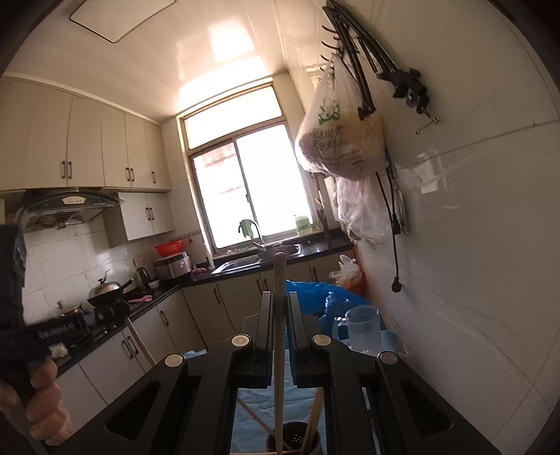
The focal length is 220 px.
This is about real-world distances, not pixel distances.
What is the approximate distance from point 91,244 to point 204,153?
4.937 ft

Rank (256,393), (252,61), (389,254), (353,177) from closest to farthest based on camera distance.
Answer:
1. (256,393)
2. (353,177)
3. (389,254)
4. (252,61)

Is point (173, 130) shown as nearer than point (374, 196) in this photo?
No

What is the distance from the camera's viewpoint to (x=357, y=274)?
1233 millimetres

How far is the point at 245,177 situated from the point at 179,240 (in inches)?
39.00

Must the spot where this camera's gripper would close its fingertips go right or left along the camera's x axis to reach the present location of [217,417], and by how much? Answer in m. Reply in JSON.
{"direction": "left", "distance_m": 0.017}

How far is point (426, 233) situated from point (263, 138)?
1980 millimetres

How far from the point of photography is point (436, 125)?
0.240 m

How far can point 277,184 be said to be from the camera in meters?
2.067

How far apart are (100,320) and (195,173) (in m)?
2.329

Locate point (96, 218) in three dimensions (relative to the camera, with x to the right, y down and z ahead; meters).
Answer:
(-1.586, -0.207, 1.395)

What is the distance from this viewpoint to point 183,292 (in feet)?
5.539

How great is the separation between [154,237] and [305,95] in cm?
207.3

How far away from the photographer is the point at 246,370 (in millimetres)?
66

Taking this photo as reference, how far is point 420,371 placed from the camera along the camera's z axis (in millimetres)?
473

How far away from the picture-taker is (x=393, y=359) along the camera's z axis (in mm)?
63

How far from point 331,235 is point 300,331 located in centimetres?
187.3

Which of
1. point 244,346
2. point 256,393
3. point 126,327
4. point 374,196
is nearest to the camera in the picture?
point 244,346

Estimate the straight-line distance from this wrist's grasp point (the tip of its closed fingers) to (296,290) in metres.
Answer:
0.762

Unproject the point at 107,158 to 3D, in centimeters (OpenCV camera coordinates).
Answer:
(-133.7, -67.2, 122.2)

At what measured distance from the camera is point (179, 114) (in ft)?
6.540

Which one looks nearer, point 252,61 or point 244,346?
point 244,346

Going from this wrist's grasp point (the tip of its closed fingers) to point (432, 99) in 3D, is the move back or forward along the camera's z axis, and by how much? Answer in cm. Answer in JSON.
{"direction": "forward", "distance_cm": 8.5}

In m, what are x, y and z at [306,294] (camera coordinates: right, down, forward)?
(0.124, 0.215, 0.858)

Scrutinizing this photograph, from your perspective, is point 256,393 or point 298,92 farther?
point 298,92

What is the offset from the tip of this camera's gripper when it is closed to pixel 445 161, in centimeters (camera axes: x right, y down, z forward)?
(28.1, -17.1, 12.7)

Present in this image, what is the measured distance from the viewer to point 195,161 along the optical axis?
2.166 meters
